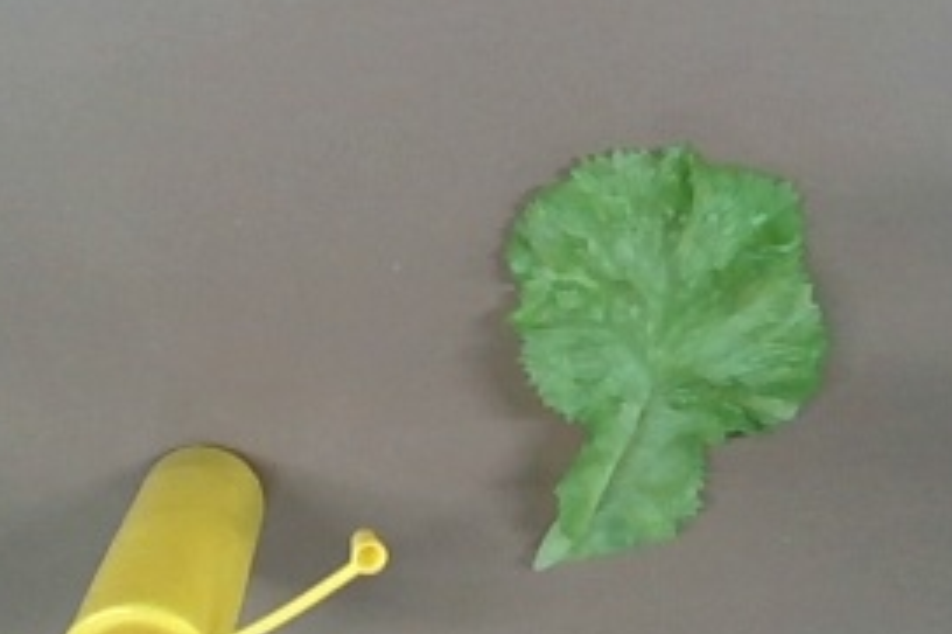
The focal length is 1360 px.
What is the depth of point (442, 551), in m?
0.530
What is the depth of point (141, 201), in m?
0.502
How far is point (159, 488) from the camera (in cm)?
47.8
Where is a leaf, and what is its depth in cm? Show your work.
Location: (663, 317)
Edge pixels: (652, 151), (689, 521)
Apparent size = √((689 − 652)² + (521 − 151)²) = 372 px
Real size ≈ 14.0 cm
Distance from the camera = focal length × real size ÷ apparent size = 1360 × 14.0 ÷ 372 = 51.2 cm
